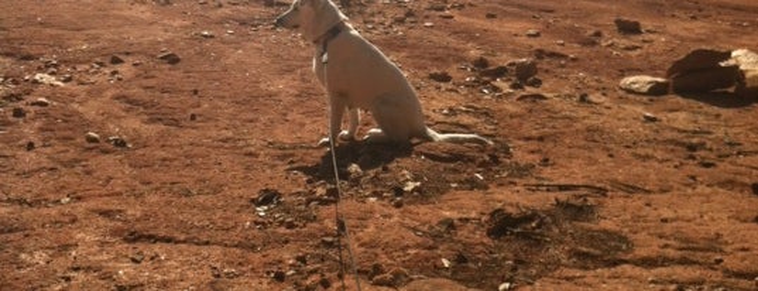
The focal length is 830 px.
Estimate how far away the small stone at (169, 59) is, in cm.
1109.4
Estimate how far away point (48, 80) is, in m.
10.000
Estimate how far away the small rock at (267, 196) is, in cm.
671.9
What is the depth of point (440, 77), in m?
11.023
